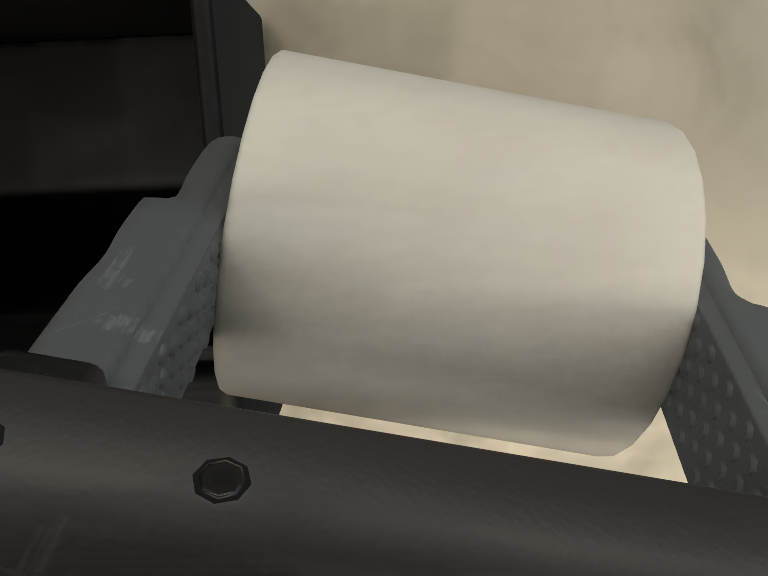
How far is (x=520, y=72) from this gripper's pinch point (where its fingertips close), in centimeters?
15.4

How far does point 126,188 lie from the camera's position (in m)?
0.283

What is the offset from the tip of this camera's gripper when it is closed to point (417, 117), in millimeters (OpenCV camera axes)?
(-8, -15, -27)

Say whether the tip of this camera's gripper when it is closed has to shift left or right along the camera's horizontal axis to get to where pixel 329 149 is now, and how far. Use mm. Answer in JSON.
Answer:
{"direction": "left", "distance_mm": 23}

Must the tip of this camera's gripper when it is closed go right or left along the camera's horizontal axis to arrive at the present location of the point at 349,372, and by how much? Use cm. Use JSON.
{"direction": "left", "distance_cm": 2.0}

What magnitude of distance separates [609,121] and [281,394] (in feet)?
0.265

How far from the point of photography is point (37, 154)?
0.920ft

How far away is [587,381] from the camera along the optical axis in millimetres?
123

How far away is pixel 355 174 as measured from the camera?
11.8 centimetres

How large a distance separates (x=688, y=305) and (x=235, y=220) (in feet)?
0.250

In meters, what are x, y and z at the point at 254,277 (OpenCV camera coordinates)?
(-0.021, -0.002, 0.117)

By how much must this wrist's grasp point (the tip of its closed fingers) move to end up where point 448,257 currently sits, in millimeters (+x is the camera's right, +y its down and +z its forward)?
(-3, 10, -34)

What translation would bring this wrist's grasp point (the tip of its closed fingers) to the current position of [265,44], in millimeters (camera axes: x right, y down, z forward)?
(-60, -81, 127)

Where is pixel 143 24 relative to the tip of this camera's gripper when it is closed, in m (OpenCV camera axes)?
(-0.099, -0.078, 0.100)

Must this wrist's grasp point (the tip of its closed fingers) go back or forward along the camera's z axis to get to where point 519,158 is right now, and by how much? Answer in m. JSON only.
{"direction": "back", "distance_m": 0.029}

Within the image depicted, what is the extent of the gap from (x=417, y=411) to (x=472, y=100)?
5.9cm

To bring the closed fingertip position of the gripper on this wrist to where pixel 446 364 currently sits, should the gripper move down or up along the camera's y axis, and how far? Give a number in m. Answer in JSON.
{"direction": "down", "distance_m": 0.028}

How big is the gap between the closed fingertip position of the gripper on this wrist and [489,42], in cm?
15.4

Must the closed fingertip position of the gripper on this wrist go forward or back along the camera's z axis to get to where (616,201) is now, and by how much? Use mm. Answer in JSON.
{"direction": "back", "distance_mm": 31}

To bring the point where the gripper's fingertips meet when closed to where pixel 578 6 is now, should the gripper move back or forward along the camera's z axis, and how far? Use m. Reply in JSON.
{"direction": "forward", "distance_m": 0.126}
